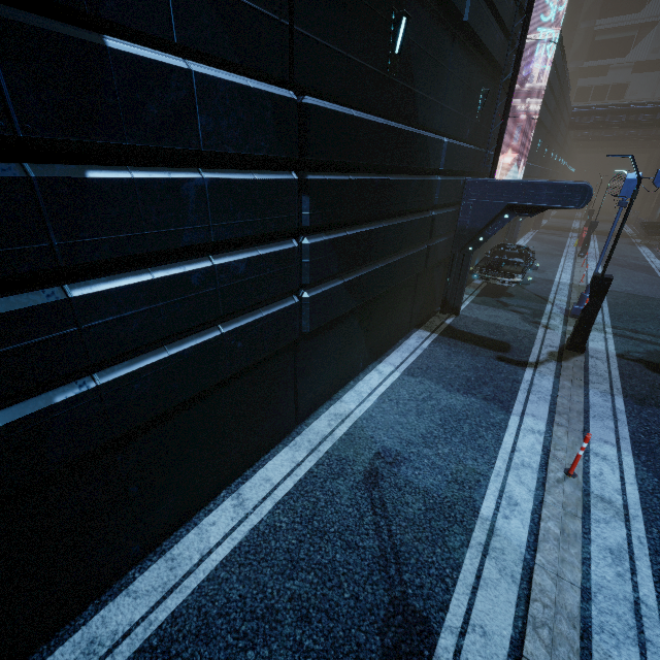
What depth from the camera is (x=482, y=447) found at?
6.80 metres

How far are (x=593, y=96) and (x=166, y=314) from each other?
295 feet

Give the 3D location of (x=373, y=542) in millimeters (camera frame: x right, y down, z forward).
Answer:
(659, 3204, 4965)

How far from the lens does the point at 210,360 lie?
436 centimetres

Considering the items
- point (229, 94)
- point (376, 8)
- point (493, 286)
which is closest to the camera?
point (229, 94)

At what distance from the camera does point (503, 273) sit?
1402 centimetres

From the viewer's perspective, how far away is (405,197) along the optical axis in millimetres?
7824

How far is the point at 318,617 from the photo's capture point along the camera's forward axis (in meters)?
4.12

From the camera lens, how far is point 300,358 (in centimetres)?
645

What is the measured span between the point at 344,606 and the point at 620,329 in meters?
14.0

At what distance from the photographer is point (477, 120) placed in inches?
444

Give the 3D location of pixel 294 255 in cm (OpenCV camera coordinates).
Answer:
(-55, -116, 513)

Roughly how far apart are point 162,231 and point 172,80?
136 cm

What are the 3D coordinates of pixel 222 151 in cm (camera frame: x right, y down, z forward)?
(-120, -199, 366)

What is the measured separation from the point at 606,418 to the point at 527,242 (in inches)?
985

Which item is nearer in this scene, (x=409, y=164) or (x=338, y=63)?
(x=338, y=63)

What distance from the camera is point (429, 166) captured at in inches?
333

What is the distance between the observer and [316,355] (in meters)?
6.89

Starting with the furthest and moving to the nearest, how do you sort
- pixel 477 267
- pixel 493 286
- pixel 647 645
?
pixel 493 286 → pixel 477 267 → pixel 647 645

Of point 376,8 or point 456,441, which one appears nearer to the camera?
point 376,8

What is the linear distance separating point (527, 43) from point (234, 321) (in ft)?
54.6

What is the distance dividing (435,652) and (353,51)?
27.5ft

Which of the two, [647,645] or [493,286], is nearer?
[647,645]
